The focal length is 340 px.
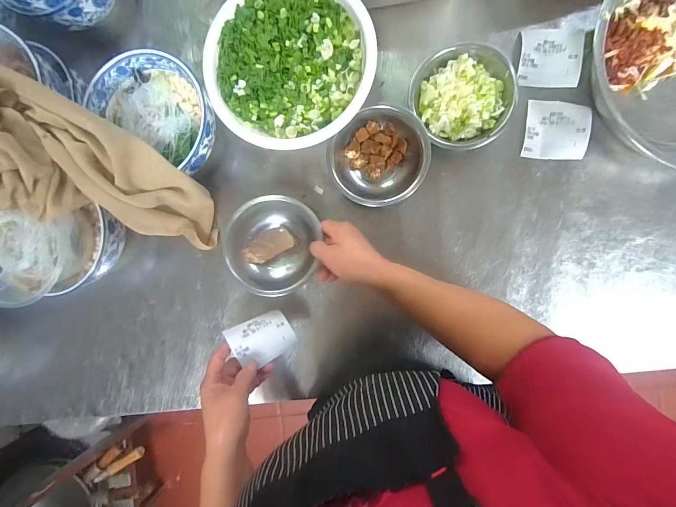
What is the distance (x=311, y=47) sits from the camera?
451 mm

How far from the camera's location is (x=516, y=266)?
1.508 ft

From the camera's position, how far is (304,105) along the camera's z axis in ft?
1.51

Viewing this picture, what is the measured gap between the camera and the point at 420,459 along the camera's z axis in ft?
0.73

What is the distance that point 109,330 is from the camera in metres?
0.53

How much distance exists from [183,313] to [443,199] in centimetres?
42.0

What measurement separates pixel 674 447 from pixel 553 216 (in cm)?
29.8

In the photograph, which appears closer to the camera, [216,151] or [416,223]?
[416,223]

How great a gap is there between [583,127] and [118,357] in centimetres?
74.0

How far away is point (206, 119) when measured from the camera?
0.44m

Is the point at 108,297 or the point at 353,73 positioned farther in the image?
the point at 108,297

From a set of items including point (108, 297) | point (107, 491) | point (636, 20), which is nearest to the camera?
point (636, 20)

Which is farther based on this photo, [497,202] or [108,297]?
[108,297]

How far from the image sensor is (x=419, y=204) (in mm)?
472

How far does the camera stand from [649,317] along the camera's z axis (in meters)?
0.44

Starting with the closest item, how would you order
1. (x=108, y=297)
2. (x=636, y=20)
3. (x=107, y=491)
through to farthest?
1. (x=636, y=20)
2. (x=108, y=297)
3. (x=107, y=491)

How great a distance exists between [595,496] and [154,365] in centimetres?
54.7

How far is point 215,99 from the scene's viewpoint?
1.453ft

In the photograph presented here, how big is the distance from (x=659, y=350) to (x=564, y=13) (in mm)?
453

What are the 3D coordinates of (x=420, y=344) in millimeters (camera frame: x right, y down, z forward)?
(116, 127, 477)

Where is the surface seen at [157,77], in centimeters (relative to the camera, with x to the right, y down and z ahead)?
(-24.1, -23.4, 45.3)

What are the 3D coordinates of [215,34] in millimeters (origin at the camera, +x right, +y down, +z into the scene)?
(-158, -282, 437)

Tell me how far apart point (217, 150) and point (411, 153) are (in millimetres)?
294
